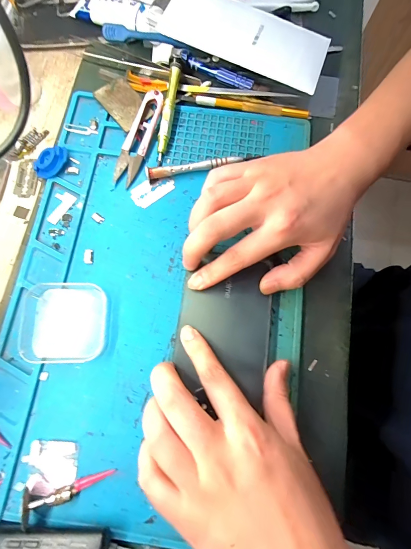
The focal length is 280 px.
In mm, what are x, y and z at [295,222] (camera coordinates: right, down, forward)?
(64, -37, 201)

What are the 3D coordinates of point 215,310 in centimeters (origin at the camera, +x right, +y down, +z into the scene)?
(0.8, 3.1, 24.0)

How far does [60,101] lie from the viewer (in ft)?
0.986

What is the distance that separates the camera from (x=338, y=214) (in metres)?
0.212

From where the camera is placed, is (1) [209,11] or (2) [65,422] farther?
(1) [209,11]

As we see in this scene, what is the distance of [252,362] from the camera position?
230 mm

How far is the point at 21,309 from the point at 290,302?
231 mm

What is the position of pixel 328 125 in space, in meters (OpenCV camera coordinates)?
(0.128, -0.155, 0.290)

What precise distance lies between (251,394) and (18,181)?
294 mm

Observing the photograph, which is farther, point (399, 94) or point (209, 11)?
point (209, 11)

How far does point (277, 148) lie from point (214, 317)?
18.0cm

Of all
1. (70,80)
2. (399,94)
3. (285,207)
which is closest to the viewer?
(285,207)

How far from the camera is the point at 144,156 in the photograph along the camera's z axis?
10.72 inches

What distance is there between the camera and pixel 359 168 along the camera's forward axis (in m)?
0.216

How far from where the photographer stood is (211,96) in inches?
11.32

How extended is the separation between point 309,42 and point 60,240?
0.334 m

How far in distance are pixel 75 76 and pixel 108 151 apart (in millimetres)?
108

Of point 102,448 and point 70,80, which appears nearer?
point 102,448

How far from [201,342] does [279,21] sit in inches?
13.25

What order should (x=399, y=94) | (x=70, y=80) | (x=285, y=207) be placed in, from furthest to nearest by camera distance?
(x=70, y=80), (x=399, y=94), (x=285, y=207)

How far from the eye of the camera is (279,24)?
0.294m

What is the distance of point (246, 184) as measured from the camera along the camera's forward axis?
209 mm

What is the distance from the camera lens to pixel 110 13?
11.65 inches
